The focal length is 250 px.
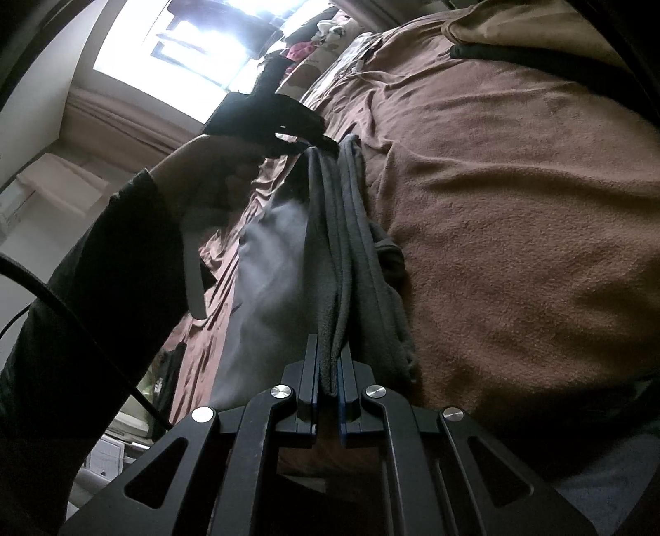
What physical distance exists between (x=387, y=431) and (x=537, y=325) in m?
0.089

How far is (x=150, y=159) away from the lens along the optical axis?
1.540 metres

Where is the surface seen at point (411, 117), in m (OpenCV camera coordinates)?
(0.106, -0.203, 0.280)

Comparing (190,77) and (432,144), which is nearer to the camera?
(432,144)

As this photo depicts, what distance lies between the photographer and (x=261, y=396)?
0.081 m

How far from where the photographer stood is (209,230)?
0.215 metres

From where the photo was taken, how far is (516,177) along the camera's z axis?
132mm

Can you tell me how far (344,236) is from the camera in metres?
0.181

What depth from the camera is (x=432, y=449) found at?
6.5cm

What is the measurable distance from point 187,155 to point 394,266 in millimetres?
196

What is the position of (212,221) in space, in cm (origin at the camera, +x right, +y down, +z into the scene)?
(-10.4, -4.9, 21.6)

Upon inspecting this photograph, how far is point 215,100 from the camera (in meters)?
1.820

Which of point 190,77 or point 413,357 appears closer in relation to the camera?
point 413,357

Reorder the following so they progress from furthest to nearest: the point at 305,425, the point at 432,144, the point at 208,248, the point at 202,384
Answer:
the point at 208,248
the point at 202,384
the point at 432,144
the point at 305,425

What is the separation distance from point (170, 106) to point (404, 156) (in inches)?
79.08

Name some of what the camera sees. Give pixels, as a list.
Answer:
- black cable (74, 322)

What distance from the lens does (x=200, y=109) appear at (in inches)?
62.33

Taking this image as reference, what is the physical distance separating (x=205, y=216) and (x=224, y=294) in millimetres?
413
